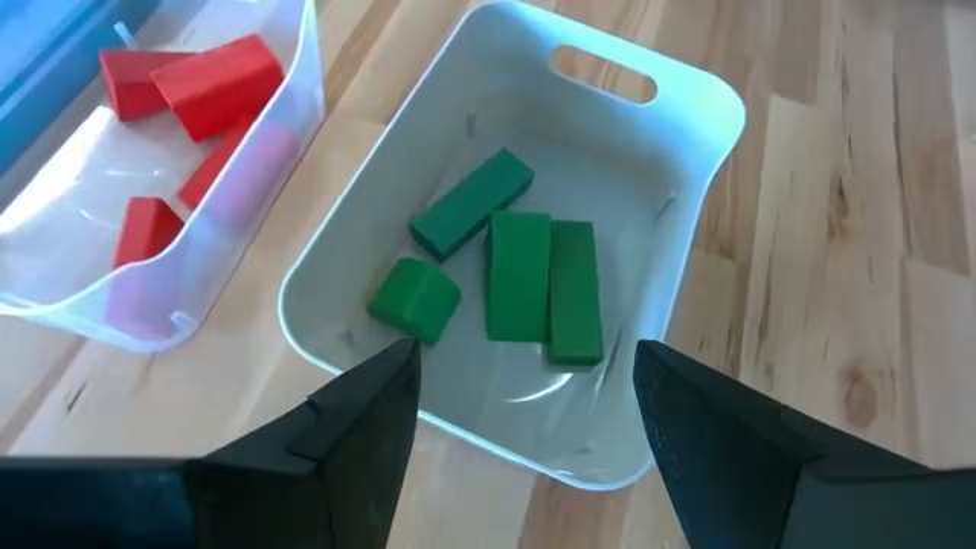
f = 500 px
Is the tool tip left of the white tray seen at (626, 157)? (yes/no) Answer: Yes
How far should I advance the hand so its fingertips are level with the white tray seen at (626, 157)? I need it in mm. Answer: 201 mm
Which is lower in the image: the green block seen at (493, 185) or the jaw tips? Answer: The jaw tips
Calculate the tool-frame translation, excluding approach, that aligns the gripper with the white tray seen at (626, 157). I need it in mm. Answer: 68 mm to the right, 23 mm up
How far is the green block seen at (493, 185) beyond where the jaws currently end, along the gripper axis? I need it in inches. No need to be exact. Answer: 7 in
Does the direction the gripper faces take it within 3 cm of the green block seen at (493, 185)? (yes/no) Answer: Yes
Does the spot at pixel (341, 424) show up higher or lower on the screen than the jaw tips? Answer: Lower
